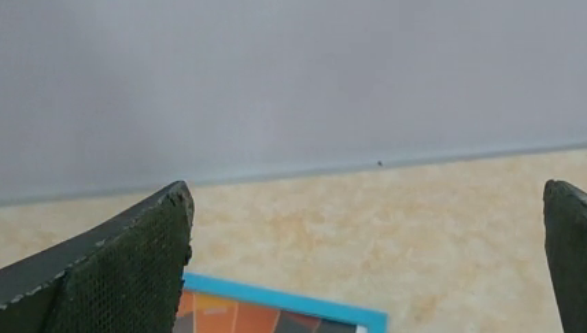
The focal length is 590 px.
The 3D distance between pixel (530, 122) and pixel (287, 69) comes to 44.1 cm.
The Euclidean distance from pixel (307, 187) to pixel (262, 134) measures 10.1 cm.
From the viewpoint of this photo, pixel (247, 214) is 82.9 cm away.
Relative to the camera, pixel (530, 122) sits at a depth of 95.7 cm.
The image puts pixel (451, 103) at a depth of 89.3 cm.
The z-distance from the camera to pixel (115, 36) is 71.9 cm.
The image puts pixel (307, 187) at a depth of 87.8 cm.
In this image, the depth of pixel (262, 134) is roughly 86.0 cm.
